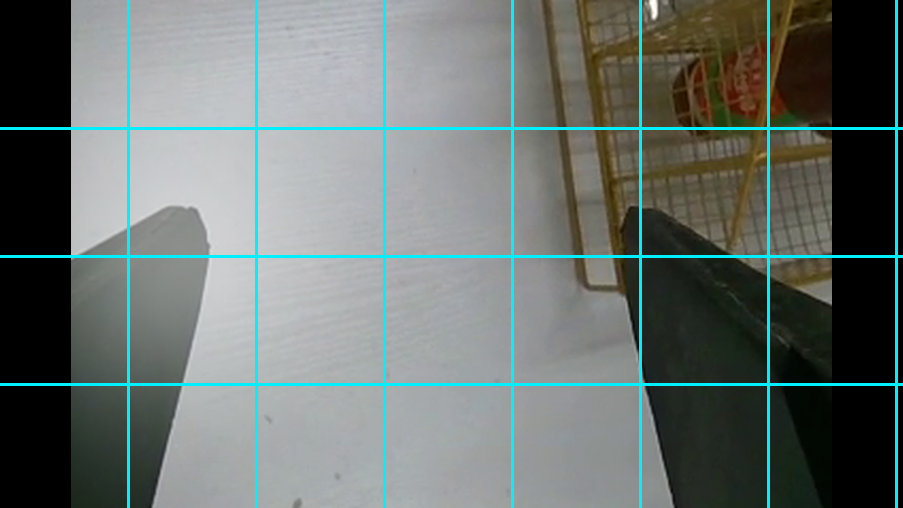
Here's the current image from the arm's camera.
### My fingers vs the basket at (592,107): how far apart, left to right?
That's 9.4 centimeters to the right.

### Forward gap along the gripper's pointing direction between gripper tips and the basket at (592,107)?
Looks like 23.9 centimeters.

